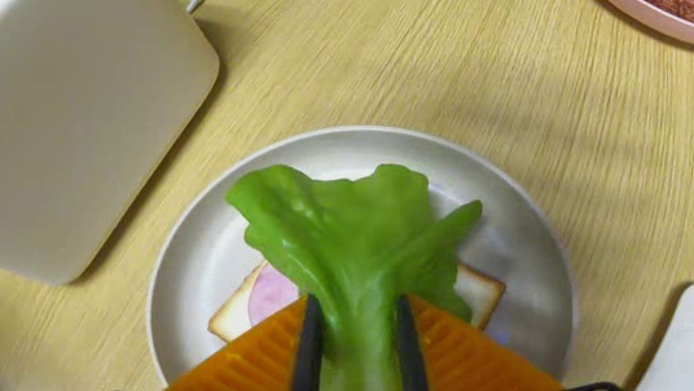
Query: Between the greens near (359, 255) and the bread near (481, 288), which is nearer the lens?
Result: the greens
Query: Depth of the spot at pixel (89, 373) minus depth of the toaster near (34, 102), in cm? Round it.
Result: about 6 centimetres
Query: Along the viewing direction, how far away is the plate near (525, 218), in cm? Round it.
Result: about 19 centimetres
Query: The spot at pixel (556, 342) closer than 40 centimetres to the lens?
Result: yes
Query: Give the depth of the spot at pixel (40, 100) relative to the camera. (Unit: cm) Round it.
Result: about 17 centimetres
Query: If I drew a straight line from the greens near (359, 255) to the toaster near (34, 102), how long would it be, in cm? Round it.
Result: about 17 centimetres
Query: distance from camera to the spot at pixel (493, 77), in cm? Round it.
Result: about 26 centimetres
Query: Looking at this photo, what's the depth of the spot at pixel (337, 95), in cm? Round it.
Result: about 28 centimetres
